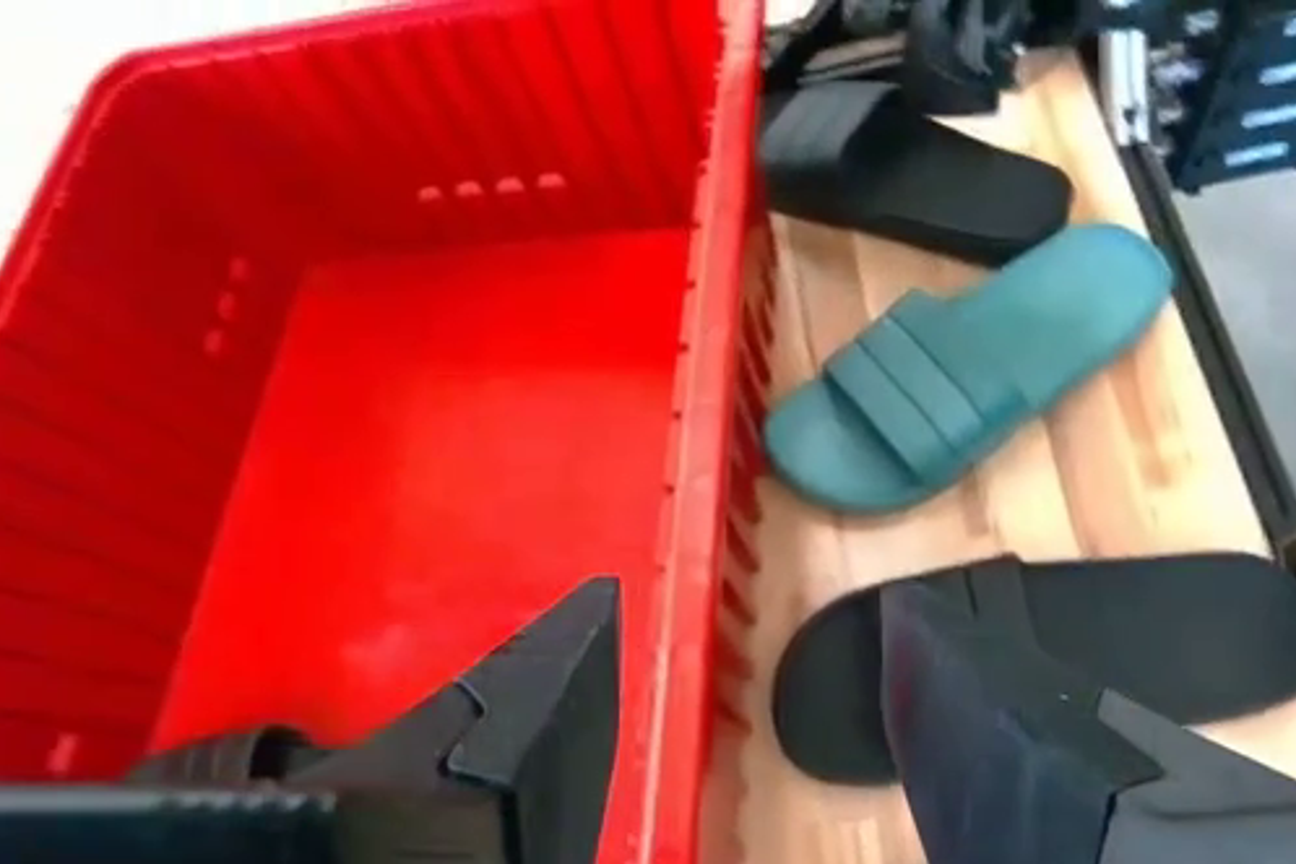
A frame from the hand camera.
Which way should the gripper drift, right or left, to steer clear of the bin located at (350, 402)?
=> Right
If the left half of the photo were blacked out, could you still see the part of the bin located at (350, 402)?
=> No
